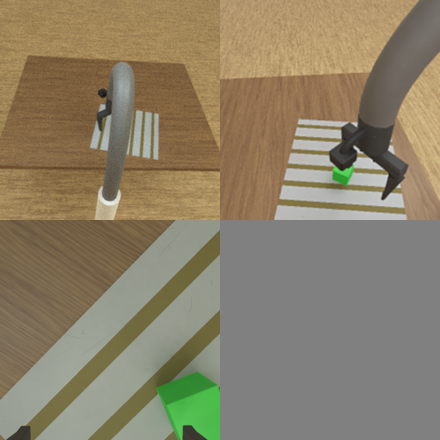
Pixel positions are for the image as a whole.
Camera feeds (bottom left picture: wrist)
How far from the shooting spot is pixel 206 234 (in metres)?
0.195

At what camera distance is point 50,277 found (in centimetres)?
20.1

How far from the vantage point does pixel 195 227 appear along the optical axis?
195 millimetres

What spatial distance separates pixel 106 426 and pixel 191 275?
0.520 ft

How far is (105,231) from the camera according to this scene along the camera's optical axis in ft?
0.647

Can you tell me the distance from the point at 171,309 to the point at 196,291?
27 millimetres

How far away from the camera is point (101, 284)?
7.88 inches

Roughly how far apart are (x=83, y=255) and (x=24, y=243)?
0.054 m

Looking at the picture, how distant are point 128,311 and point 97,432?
11.6 cm

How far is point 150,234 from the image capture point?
0.646 feet

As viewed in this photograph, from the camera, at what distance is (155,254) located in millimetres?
197

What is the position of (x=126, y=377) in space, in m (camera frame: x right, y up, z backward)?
(0.015, -0.044, -0.204)

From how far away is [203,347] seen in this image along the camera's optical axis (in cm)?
20.1

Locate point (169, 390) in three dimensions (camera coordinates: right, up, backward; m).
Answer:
(0.049, -0.051, -0.186)
